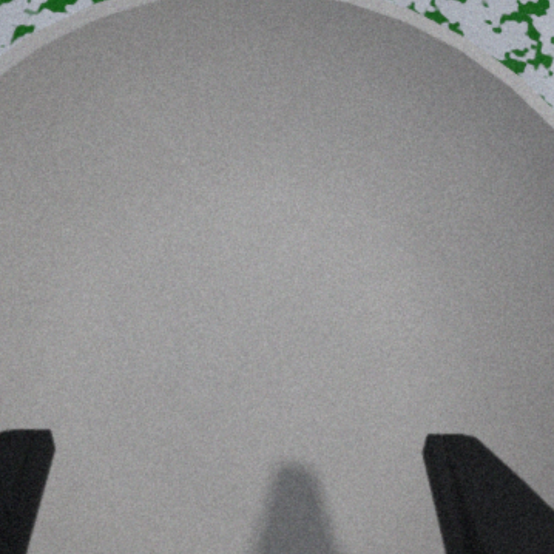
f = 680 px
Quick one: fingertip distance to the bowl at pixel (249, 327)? About 5 centimeters.
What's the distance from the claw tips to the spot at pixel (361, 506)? About 5 centimeters.
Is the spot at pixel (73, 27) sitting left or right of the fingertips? Left.
